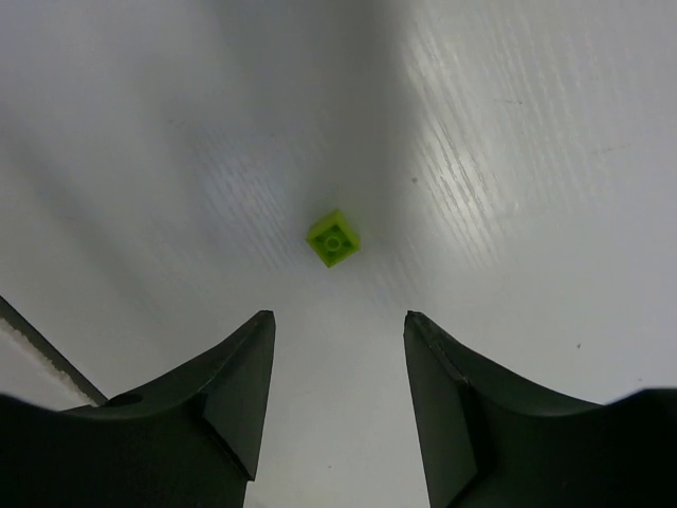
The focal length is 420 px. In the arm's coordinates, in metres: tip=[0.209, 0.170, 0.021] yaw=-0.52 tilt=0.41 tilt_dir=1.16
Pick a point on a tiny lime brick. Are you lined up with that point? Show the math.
Tiny lime brick: pixel (332, 238)
Spot straight below the gripper: (343, 269)
Error right in the image ≈ -0.004 m
Error up in the image ≈ 0.019 m
Image right, in the arm's axes = (cos(yaw), sin(yaw)) = (cos(-0.52), sin(-0.52)) = (0.868, -0.497)
Image up, in the arm's axes = (-sin(yaw), cos(yaw)) = (0.497, 0.868)
Move = error right × image right + error up × image up = -0.004 × (0.868, -0.497) + 0.019 × (0.497, 0.868) = (0.006, 0.018) m
New position = tip + move = (0.209, 0.170) + (0.006, 0.018) = (0.215, 0.188) m
Distance to move = √(0.006² + 0.018²) = 0.019 m
Lined up (within 0.02 m)? 0.019 < 0.02, so yes
